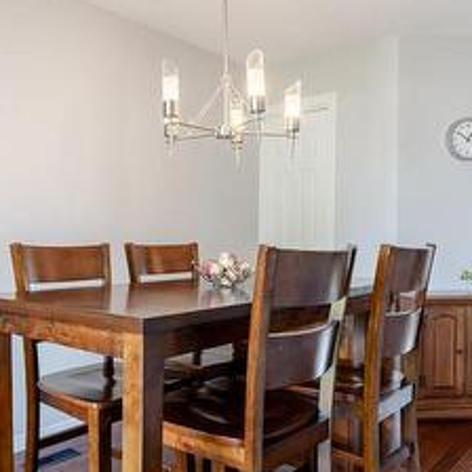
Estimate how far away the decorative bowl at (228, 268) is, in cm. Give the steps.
Endpoints: (197, 270), (252, 270)
Real size: about 19.9 cm
Apparent size = 252 - 197 = 55 px
Focal length: about 570 px
Depth = focal length * real size / apparent size = 570 * 19.9 / 55 = 206.2 cm
